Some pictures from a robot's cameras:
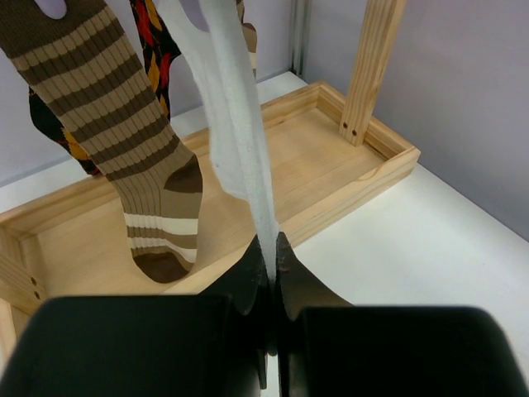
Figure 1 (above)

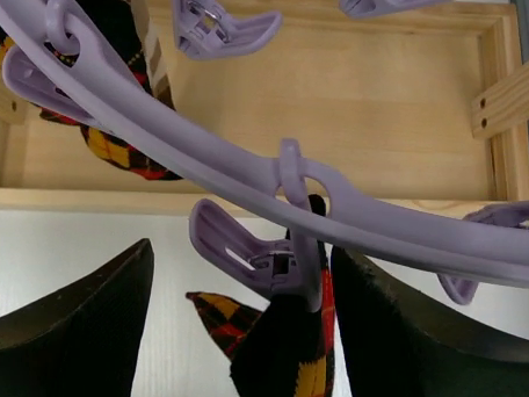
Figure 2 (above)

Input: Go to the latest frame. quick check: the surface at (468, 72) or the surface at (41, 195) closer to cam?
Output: the surface at (41, 195)
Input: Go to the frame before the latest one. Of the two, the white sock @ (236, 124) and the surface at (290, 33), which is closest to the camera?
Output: the white sock @ (236, 124)
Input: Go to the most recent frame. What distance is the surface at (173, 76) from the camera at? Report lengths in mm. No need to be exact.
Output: 506 mm
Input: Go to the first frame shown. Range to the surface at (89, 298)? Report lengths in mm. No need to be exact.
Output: 35 mm
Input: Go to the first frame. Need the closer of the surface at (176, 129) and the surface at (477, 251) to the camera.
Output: the surface at (477, 251)
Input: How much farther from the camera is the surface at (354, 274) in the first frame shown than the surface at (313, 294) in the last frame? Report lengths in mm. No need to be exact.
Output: 280 mm
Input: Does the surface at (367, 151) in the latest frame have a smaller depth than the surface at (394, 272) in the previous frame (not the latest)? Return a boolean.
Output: false
